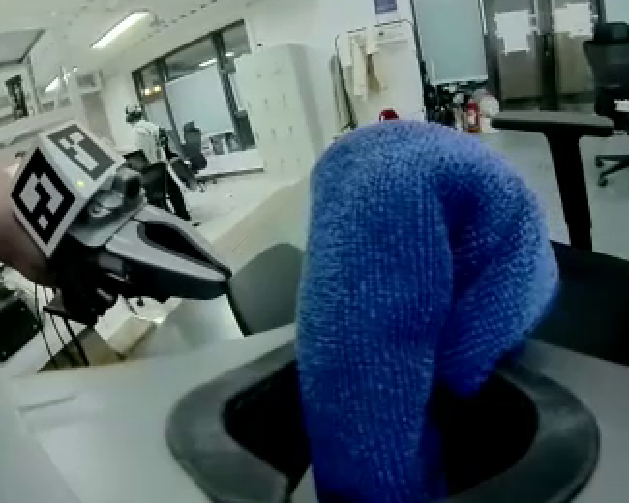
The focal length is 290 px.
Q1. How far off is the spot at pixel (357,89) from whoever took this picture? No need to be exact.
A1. 327 cm.

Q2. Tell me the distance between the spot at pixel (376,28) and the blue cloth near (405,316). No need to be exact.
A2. 391 cm.

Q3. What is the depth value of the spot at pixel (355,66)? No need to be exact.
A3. 311 cm.

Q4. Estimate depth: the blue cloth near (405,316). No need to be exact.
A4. 6 cm.

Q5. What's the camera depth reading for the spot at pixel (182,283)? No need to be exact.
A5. 24 cm.

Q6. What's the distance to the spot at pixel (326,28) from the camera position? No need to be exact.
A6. 317 cm.

